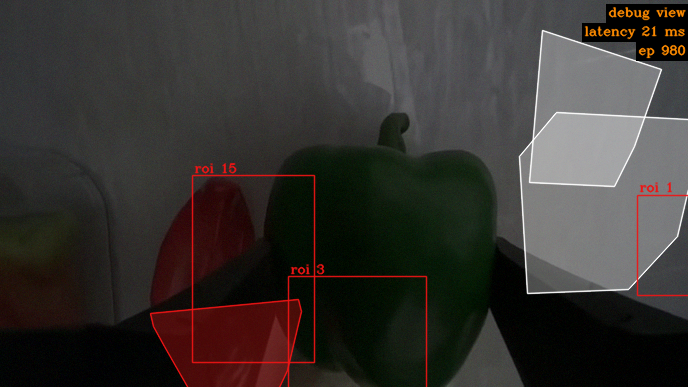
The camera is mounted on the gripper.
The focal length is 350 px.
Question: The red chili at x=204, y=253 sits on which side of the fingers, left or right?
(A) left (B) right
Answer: (A) left

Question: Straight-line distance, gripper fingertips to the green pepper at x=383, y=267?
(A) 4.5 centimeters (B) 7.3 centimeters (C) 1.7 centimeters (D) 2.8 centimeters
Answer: (D) 2.8 centimeters

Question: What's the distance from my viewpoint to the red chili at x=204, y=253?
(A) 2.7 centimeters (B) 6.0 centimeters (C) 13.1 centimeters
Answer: (C) 13.1 centimeters

